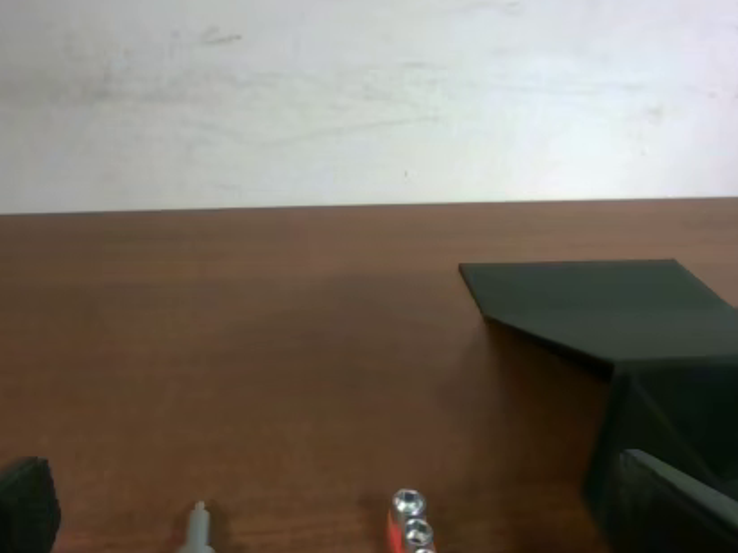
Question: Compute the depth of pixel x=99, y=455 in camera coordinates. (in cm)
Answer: about 32.5 centimetres

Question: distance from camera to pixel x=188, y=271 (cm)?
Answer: about 51.6 centimetres

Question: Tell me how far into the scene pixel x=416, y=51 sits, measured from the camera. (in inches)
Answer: about 23.2 inches

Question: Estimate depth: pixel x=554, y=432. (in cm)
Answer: about 36.1 centimetres

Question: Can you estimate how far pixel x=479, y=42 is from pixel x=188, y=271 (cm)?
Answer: about 36.6 centimetres

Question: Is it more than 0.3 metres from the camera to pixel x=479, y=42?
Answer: yes

